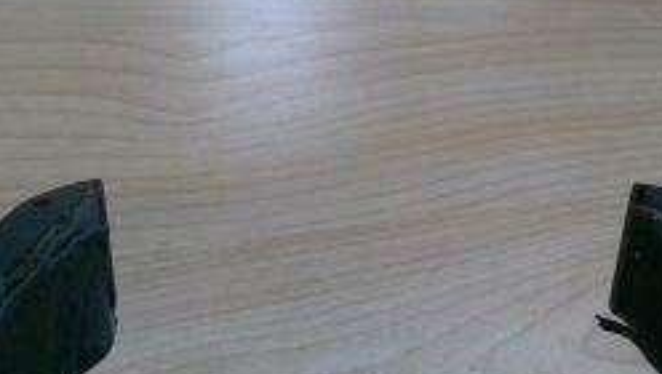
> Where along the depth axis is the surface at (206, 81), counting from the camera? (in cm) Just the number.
18.0
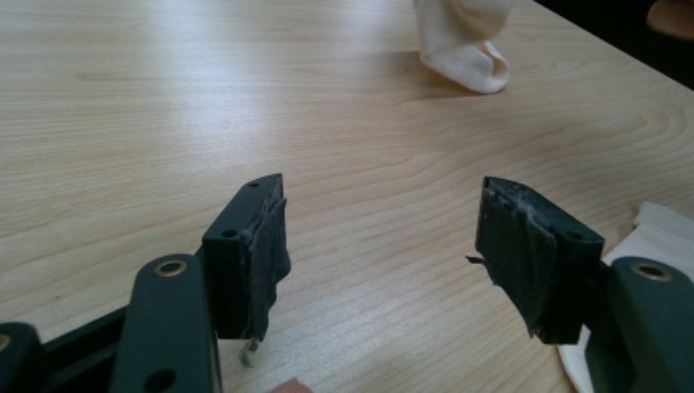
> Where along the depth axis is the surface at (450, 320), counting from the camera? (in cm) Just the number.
13.4
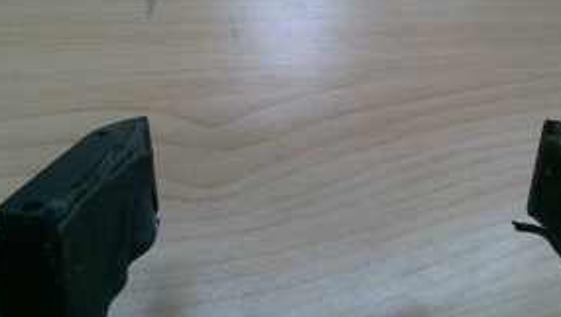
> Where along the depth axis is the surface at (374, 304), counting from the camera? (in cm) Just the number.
11.7
